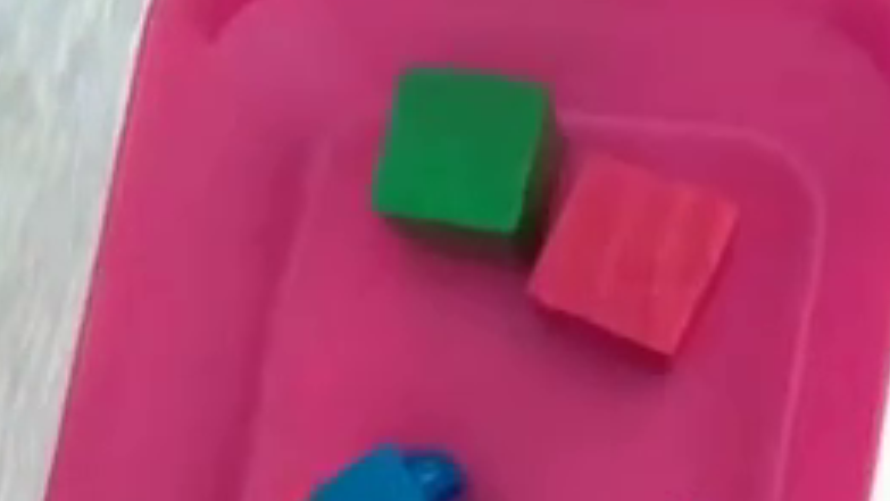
From the green square block @ <462, 144>, in which camera directions and by how much does the red tray @ <223, 267> lie? Left/right, up/down, forward/back please. No need to be exact.

left by 5cm / down by 2cm / forward by 2cm

What horizontal direction, left or right, takes the green square block @ <462, 144> to the red square block @ <629, 257> in this picture?

right

Is the width of the red square block @ <629, 257> under 2cm? (Y/N)

N

To be placed on the green square block @ <462, 144>, does the red square block @ <629, 257> have to go down or up in the frame?

up

